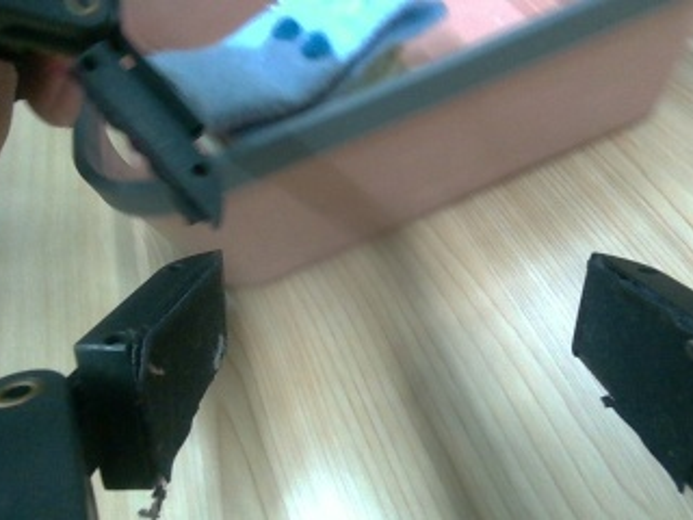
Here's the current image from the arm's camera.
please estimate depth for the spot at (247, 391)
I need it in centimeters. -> 20.5cm.
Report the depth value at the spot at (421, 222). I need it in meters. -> 0.228m.
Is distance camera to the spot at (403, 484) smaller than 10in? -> Yes.
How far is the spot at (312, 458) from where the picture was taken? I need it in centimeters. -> 18.4cm.
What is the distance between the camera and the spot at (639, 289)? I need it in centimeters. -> 7.8cm.
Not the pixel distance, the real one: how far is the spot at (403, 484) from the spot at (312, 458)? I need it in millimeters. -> 37mm.
